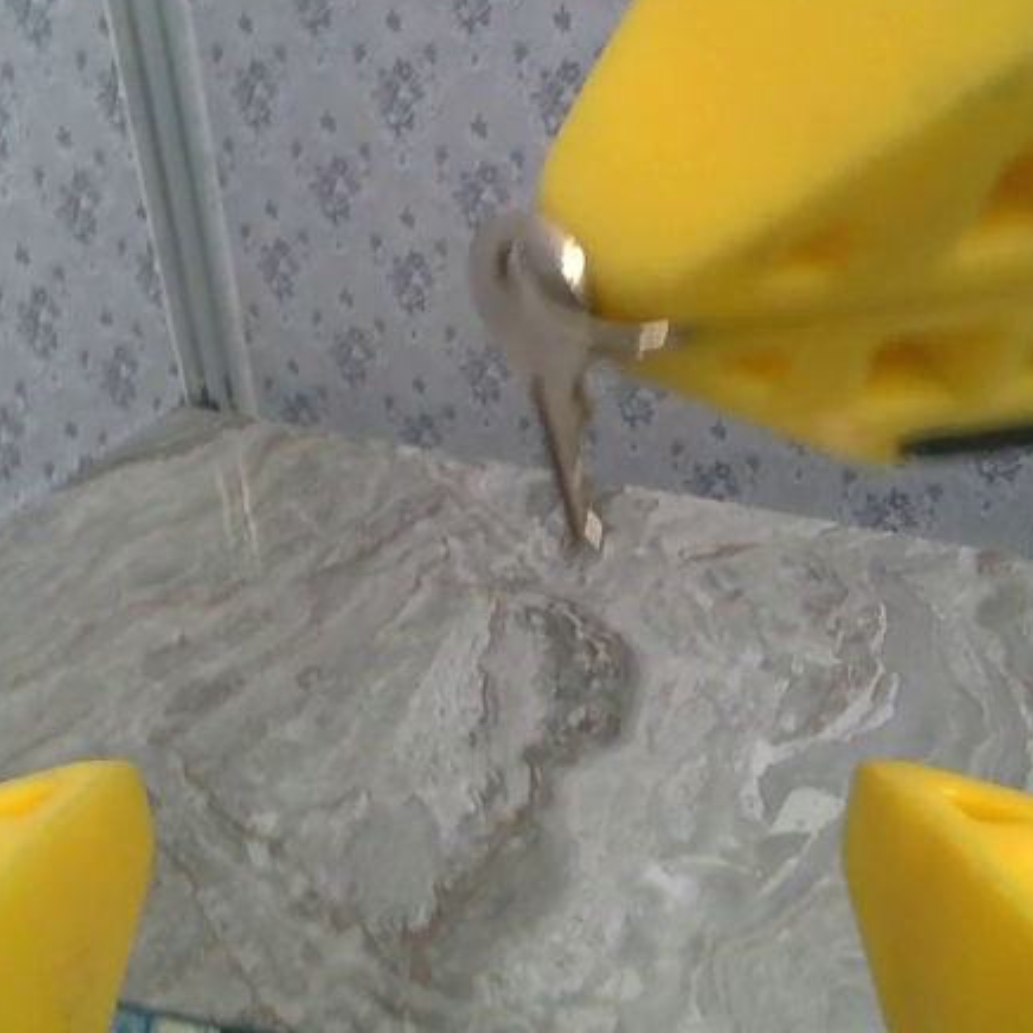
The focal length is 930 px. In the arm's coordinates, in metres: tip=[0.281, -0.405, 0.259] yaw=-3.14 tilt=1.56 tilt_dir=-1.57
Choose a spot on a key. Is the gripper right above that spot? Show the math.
Key: at (562, 408)
Going straight down, the gripper lands at: (493, 815)
Error right in the image ≈ 0.008 m
Error up in the image ≈ 0.002 m
Image right, in the arm's axes = (cos(yaw), sin(yaw)) = (cos(-3.14), sin(-3.14)) = (-1.000, -0.002)
Image up, in the arm's axes = (-sin(yaw), cos(yaw)) = (0.002, -1.000)
Move = error right × image right + error up × image up = 0.008 × (-1.000, -0.002) + 0.002 × (0.002, -1.000) = (-0.008, -0.002) m
New position = tip + move = (0.281, -0.405) + (-0.008, -0.002) = (0.273, -0.407) m
Length of the move = √((-0.008)² + (-0.002)²) = 0.008 m
Lined up (within 0.02 m)? 0.008 < 0.02, so yes
